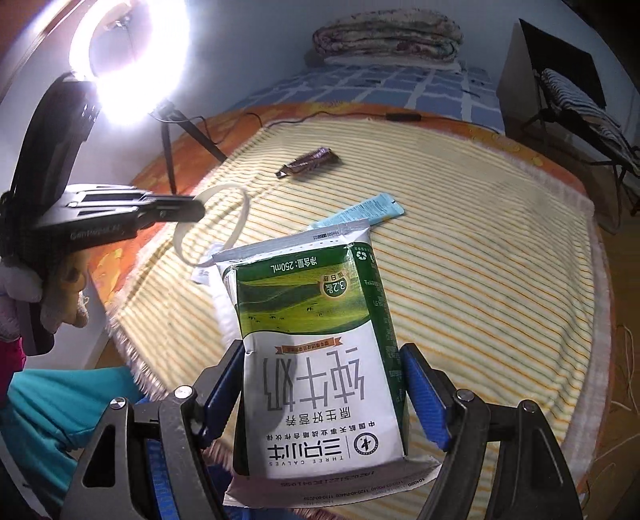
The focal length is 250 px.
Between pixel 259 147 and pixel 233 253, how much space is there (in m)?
0.36

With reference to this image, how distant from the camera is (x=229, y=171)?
37.6cm

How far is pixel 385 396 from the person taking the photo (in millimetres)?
88

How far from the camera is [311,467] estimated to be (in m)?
0.07

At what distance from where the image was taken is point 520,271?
0.19m

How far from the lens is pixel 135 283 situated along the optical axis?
28.2 centimetres

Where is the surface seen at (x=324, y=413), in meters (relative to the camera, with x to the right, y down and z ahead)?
(0.001, 0.054, 0.087)

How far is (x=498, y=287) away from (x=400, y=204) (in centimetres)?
13.9

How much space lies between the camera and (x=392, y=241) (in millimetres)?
237

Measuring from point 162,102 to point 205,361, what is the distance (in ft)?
1.42

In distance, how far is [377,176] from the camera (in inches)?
11.45

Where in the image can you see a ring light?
(127, 44)

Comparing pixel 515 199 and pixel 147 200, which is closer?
pixel 147 200

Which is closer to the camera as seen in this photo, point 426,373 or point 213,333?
point 426,373

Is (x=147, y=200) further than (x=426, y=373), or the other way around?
(x=147, y=200)

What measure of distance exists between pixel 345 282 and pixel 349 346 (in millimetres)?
31

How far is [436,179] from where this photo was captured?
272mm

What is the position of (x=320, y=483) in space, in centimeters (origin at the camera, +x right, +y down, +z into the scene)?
(-0.1, 8.0, 7.1)
